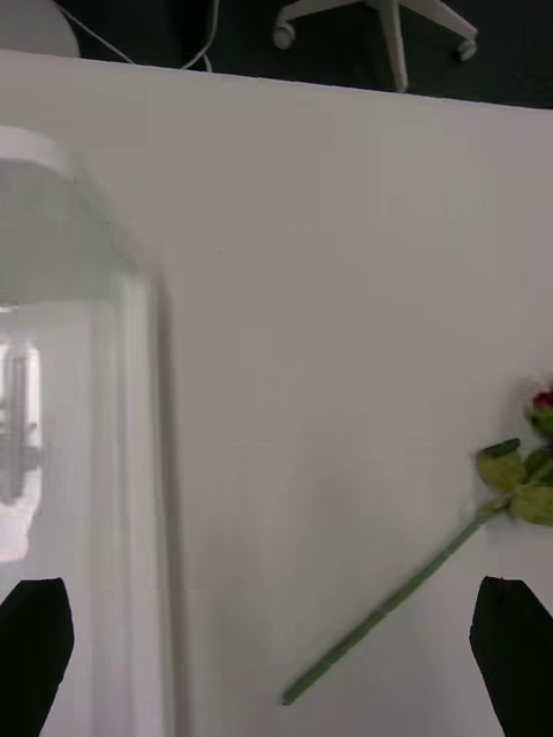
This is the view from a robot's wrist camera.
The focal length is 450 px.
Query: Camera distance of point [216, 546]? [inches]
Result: 10.3 inches.
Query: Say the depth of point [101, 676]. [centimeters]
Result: 21.8 centimeters.
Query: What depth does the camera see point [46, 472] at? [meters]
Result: 0.237 meters.
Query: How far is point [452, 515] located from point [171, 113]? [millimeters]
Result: 347 millimeters.
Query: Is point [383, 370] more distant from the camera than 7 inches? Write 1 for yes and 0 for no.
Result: 1
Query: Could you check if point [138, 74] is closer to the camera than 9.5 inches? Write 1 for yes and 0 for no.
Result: 0
